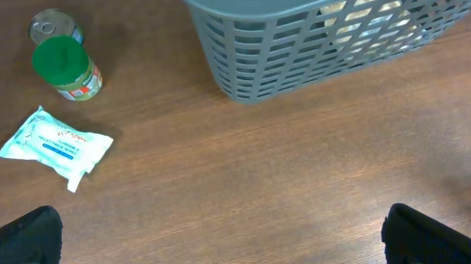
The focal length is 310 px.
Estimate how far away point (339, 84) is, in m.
0.499
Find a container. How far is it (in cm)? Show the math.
Position in the image: (64, 65)
Edge pixels: (52, 85), (85, 51)
Size in the image = √((85 - 52)² + (85 - 51)²) = 47 px
Physical size ≈ 6.2 cm
Depth = focal length · physical size / size in the image = 310 · 6.2 / 47 = 40.9 cm
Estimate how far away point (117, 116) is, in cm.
47.5
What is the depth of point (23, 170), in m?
0.442
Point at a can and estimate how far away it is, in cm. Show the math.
Position in the image: (53, 24)
Edge pixels: (29, 26), (77, 26)
Size in the image = 77 - 29 = 48 px
Physical size ≈ 7.4 cm
Depth = focal length · physical size / size in the image = 310 · 7.4 / 48 = 47.8 cm
